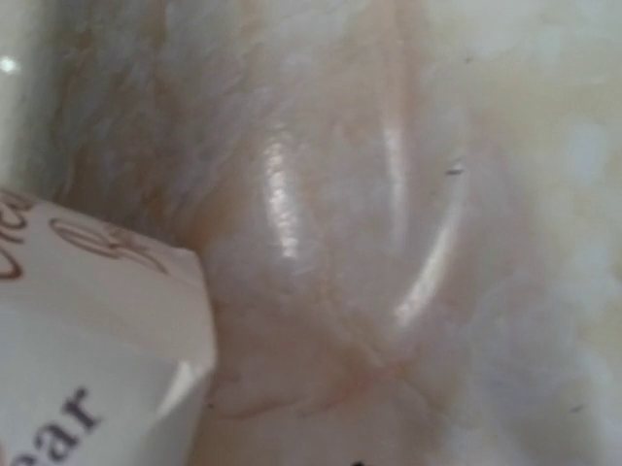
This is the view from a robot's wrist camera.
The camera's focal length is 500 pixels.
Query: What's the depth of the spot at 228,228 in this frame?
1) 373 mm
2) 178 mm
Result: 2
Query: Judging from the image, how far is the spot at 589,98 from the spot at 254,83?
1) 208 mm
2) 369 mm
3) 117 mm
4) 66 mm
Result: 3
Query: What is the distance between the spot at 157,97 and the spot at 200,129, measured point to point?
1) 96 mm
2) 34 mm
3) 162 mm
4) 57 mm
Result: 2
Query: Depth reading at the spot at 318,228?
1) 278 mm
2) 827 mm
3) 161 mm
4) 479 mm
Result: 3
